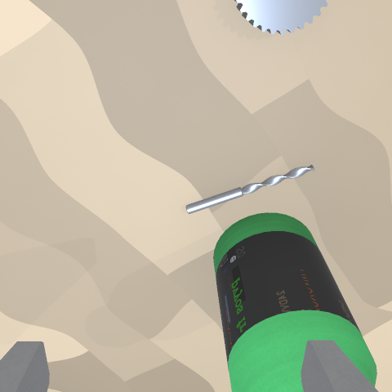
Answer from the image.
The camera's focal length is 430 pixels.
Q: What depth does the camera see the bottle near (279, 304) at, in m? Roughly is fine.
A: 0.15 meters
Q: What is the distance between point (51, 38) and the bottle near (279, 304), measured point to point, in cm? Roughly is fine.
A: 13 centimeters
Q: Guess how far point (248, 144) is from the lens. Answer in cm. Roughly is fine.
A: 18 centimeters
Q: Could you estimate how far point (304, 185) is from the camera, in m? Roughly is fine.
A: 0.19 meters
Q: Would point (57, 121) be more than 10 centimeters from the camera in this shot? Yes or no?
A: Yes
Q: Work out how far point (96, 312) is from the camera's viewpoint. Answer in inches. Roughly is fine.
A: 9 inches
